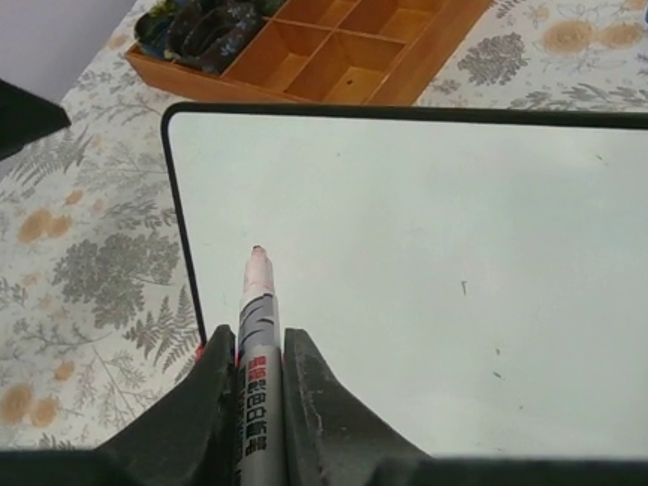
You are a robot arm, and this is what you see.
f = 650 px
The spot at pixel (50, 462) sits 3.2 centimetres from the camera.
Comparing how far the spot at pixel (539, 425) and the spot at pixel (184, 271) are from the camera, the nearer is the spot at pixel (539, 425).
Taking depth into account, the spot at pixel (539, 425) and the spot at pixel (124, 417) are 32.6 centimetres apart.
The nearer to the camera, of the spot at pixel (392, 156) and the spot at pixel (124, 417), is the spot at pixel (392, 156).
